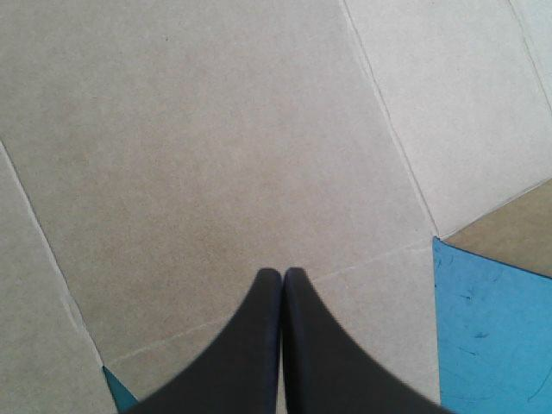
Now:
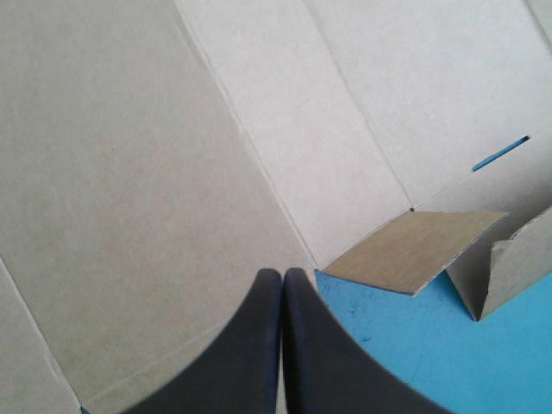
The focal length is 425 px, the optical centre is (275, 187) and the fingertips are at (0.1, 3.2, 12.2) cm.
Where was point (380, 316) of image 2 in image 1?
[506, 308]
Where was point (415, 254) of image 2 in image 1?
out of view
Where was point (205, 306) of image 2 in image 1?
[274, 265]
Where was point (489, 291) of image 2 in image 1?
out of view
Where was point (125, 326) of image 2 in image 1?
[168, 275]
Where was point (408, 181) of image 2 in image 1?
out of view
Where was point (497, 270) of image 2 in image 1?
out of view
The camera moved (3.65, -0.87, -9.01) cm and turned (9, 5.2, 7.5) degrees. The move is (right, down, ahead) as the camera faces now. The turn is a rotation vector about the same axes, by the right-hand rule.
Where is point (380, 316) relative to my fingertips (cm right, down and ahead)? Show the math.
Match in image 1: (506, 308)
Lens distortion: small
Corrected for the turn = (506, 308) rotated by (-9, -5.2, -7.5) degrees = (487, 347)
Shift in x = 487 - 380 = 107 px
Pixels from centre = 487 - 275 = 212 px
Depth = (focal length * move right - pixels from centre * move ahead) / shift = (425 * 3.65 - 212 * (-9.01)) / 107 = (1551.25 - (-1910.12)) / 107 = 3461.37 / 107 = 32.3 cm
Right of the camera = (x - centre x) * depth / focal length = (380 - 275) * 32.3 / 425 = 8.0 cm
Down from the camera = (y - centre y) * depth / focal length = (316 - 187) * 32.3 / 425 = 9.8 cm
From the fingertips = (right, down, depth) - fingertips = (8.0, 9.8, 32.3) - (0.1, 3.2, 12.2) = (7.9, 6.6, 20.1) cm
Would closing now pinch that exact spot? no
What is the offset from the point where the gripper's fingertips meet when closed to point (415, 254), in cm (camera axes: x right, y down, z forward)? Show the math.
Match in image 1: out of view, so can't triangulate
Estimated depth: about 26.2 cm
Right of the camera = (x - centre x) * depth / focal length = (415 - 275) * 26.2 / 425 = 8.6 cm
Down from the camera = (y - centre y) * depth / focal length = (254 - 187) * 26.2 / 425 = 4.1 cm
From the fingertips = (right, down, depth) - fingertips = (8.6, 4.1, 26.2) - (0.1, 3.2, 12.2) = (8.5, 0.9, 14.0) cm
Would closing now pinch that exact spot? no
